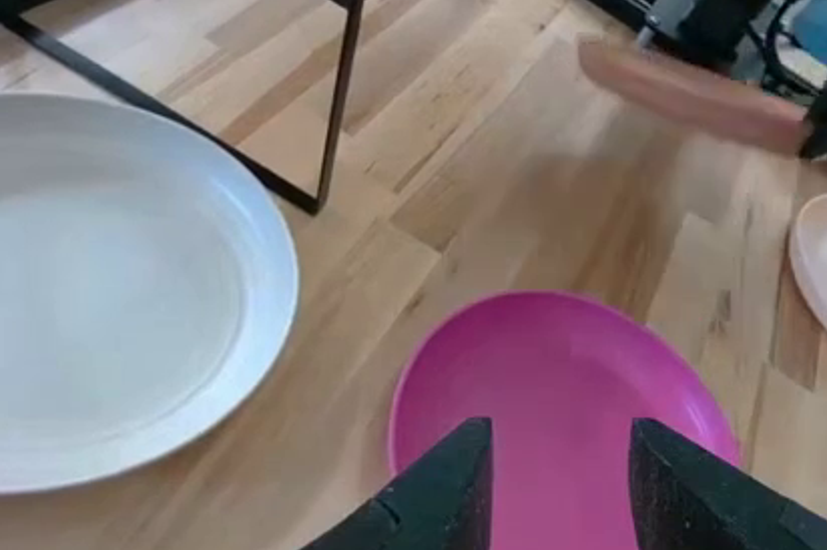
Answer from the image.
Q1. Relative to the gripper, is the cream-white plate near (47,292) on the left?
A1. Yes.

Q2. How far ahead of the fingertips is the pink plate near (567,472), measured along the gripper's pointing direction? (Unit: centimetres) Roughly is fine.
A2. About 20cm.

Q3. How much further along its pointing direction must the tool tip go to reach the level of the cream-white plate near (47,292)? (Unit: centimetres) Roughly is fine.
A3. About 18cm.

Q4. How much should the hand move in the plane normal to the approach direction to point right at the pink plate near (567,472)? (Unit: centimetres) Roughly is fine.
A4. 2cm to the right, then 13cm down.

